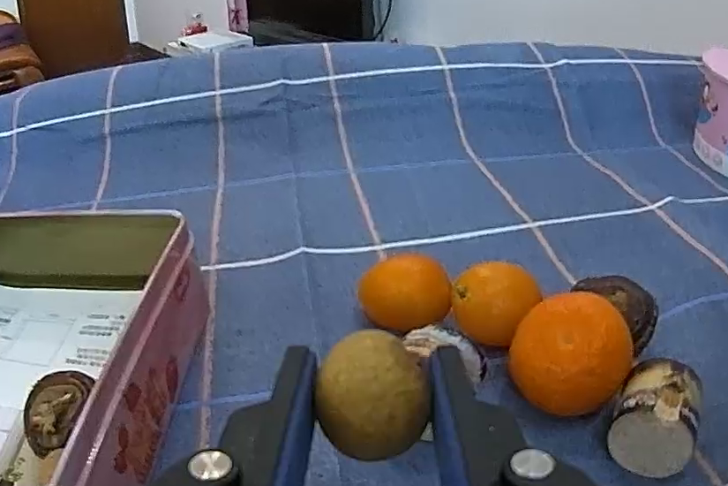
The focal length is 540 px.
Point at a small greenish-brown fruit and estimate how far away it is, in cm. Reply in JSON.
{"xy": [369, 397], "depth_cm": 10.4}
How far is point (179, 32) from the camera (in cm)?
320.7
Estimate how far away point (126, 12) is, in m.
3.862
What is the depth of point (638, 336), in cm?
19.4
